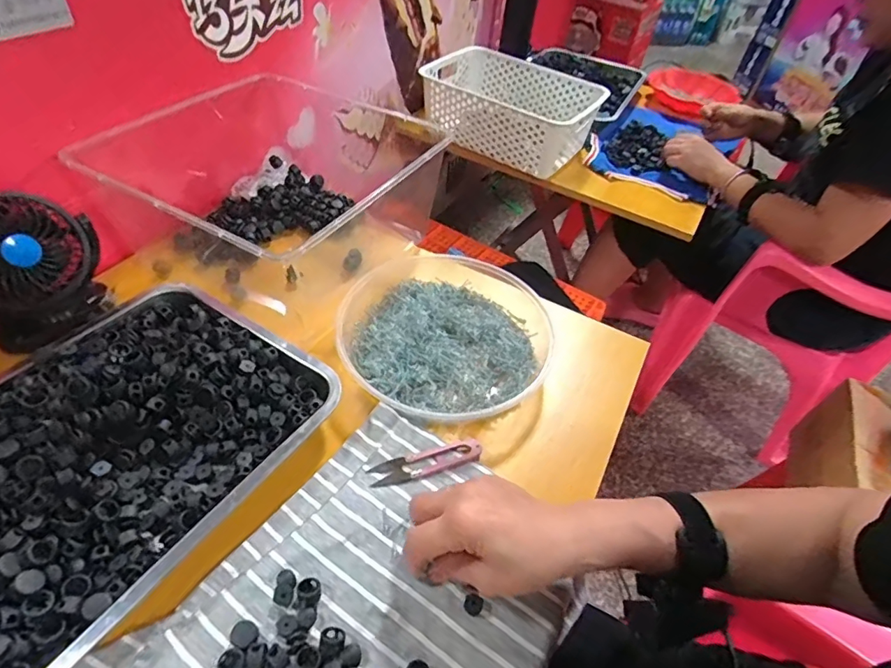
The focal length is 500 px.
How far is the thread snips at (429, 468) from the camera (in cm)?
44.7
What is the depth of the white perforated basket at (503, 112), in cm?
95.1
